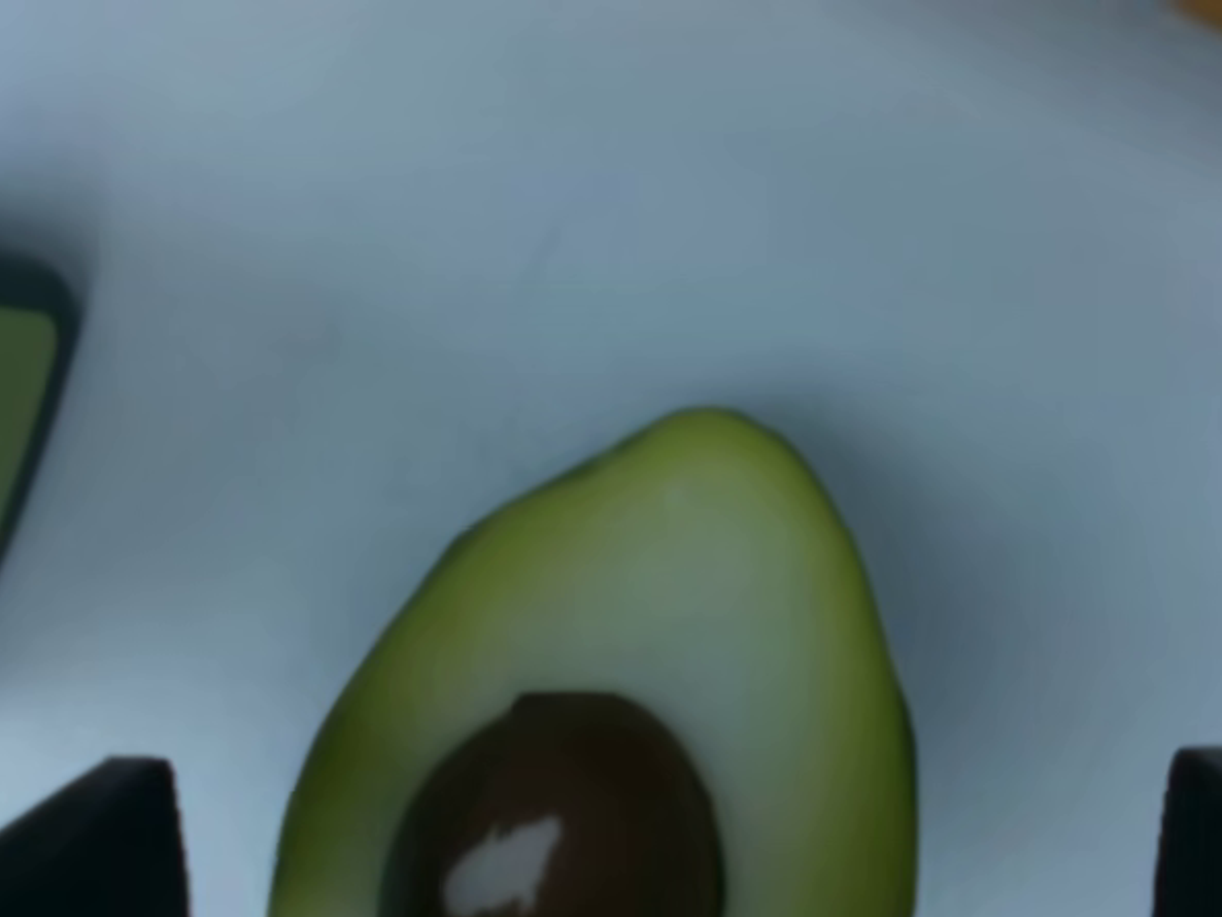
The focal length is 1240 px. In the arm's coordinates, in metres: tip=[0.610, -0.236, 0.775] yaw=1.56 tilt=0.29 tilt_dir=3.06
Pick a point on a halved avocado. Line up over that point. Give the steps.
Halved avocado: pixel (619, 722)
Spot straight below the gripper: (684, 810)
Offset right in the image ≈ -0.006 m
Offset up in the image ≈ 0.008 m
Image right, in the arm's axes = (cos(yaw), sin(yaw)) = (cos(1.56), sin(1.56)) = (0.011, 1.000)
Image up, in the arm's axes = (-sin(yaw), cos(yaw)) = (-1.000, 0.011)
Move = offset right × image right + offset up × image up = -0.006 × (0.011, 1.000) + 0.008 × (-1.000, 0.011) = (-0.008, -0.006) m
Target = tip + move = (0.610, -0.236) + (-0.008, -0.006) = (0.602, -0.242) m
Distance to move = √((-0.008)² + (-0.006)²) = 0.010 m
Lined up before moving (within 0.02 m)? 0.010 < 0.02, so yes
